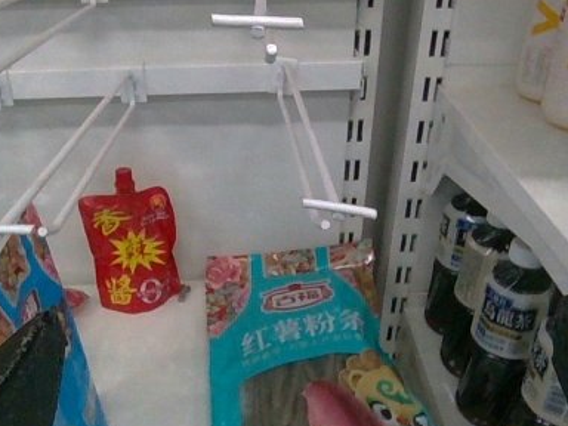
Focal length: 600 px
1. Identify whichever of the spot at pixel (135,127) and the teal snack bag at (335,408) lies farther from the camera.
spot at pixel (135,127)
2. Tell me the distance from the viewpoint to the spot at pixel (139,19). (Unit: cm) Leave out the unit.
55.4
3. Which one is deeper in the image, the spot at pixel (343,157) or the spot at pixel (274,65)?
spot at pixel (343,157)
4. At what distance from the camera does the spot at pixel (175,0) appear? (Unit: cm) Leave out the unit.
54.7
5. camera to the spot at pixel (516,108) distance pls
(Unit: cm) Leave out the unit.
57.5
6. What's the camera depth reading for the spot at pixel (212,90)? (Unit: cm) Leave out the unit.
58.2
